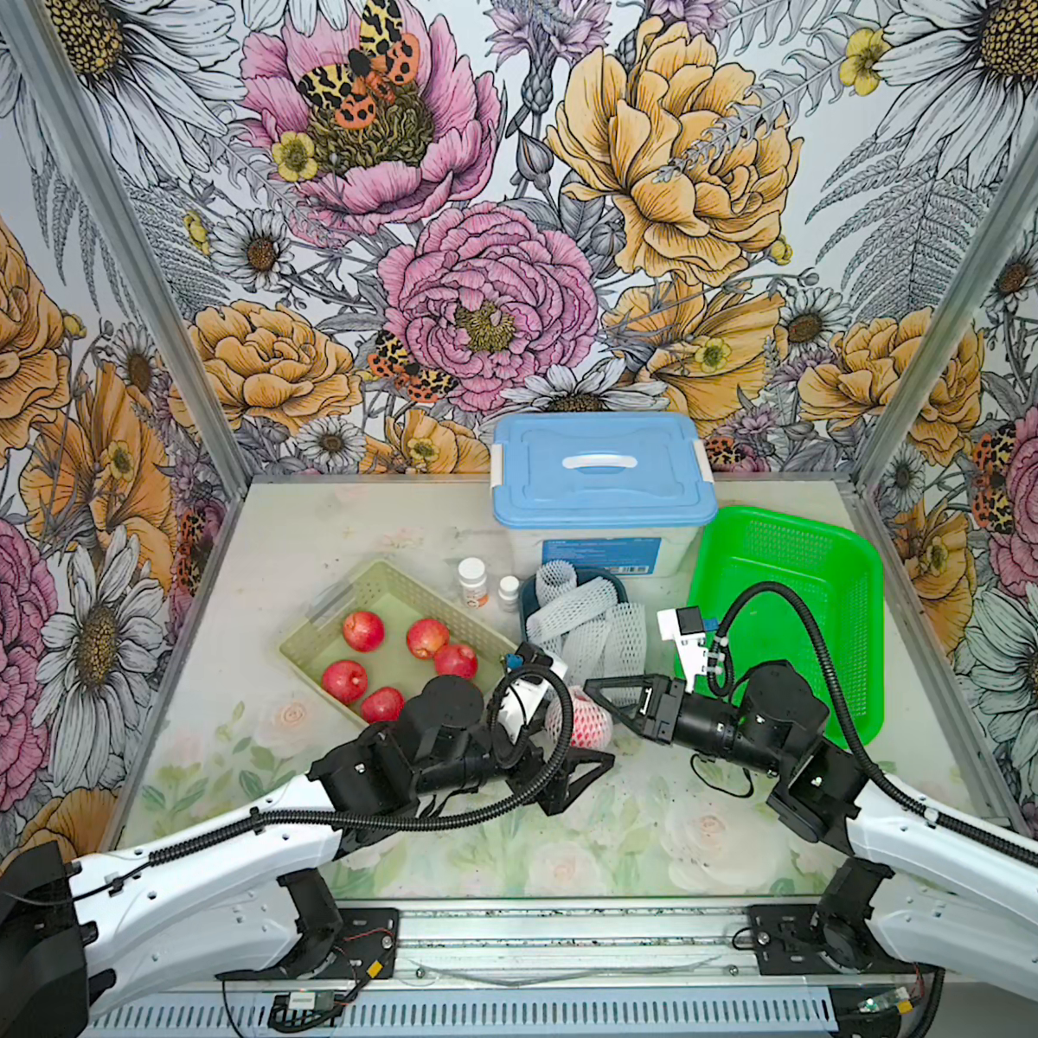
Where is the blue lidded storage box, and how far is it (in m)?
(626, 493), 0.976 m
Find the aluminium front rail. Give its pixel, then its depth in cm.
(664, 970), 74.0 cm
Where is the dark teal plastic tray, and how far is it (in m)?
(528, 597), 1.003 m
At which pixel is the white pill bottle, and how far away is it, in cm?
(471, 570), 101.7 cm
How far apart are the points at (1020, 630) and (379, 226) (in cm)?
104.5
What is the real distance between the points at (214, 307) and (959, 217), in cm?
108.9
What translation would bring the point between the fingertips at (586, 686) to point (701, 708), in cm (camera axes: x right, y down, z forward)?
11.0, 0.9, -5.5
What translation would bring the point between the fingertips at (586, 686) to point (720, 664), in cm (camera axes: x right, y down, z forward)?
14.0, -2.7, -1.6
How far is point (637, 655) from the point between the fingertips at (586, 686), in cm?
19.7
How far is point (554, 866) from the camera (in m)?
0.816
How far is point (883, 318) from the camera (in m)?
1.033
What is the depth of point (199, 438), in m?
1.144
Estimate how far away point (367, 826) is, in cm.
55.3
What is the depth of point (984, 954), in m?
0.542
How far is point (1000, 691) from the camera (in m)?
0.931
